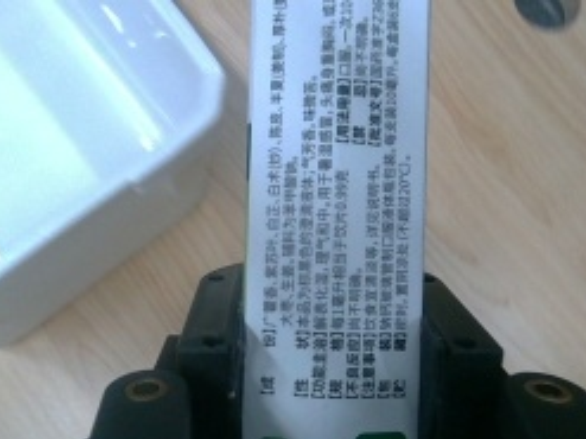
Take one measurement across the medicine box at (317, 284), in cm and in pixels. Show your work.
True size ≈ 3.0 cm
Opposite edges: (243, 282), (423, 287)
Size in the image = √((423 − 243)² + (287 − 282)²) = 180 px
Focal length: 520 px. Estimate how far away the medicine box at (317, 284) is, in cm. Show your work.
Distance from the camera = focal length × true size ÷ size in the image = 520 × 3.0 ÷ 180 = 8.7 cm
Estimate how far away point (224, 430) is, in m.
0.08
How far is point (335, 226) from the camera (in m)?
0.09
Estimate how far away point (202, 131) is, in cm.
20.2
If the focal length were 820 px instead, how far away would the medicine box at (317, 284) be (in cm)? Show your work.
Distance from the camera = focal length × true size ÷ size in the image = 820 × 3.0 ÷ 180 = 13.7 cm
